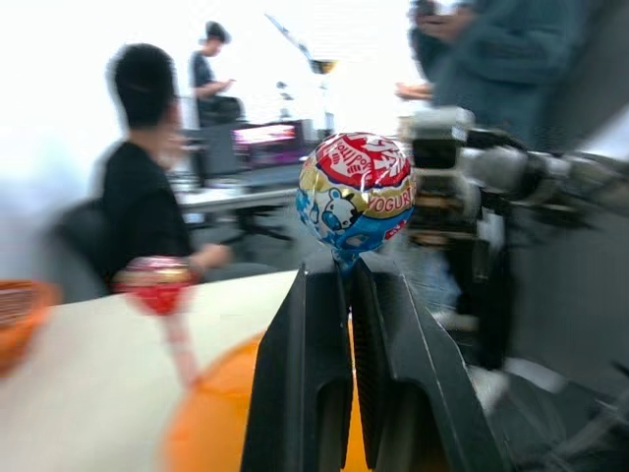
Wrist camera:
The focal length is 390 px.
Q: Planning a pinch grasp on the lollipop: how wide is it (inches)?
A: roughly 1 in
